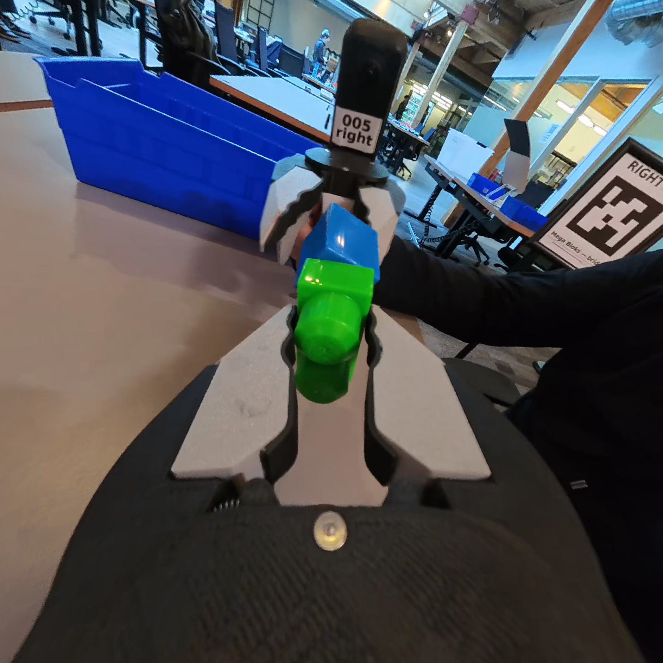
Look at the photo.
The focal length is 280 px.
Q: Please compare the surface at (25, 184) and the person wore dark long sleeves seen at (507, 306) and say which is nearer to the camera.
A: the surface at (25, 184)
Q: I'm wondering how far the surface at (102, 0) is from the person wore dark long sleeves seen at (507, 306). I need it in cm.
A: 637.0 cm
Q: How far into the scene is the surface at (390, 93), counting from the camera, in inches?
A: 8.4 in
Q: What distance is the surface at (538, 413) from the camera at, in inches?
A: 15.7 in
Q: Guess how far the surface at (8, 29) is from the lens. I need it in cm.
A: 283.8 cm
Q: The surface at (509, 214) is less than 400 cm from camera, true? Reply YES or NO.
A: YES
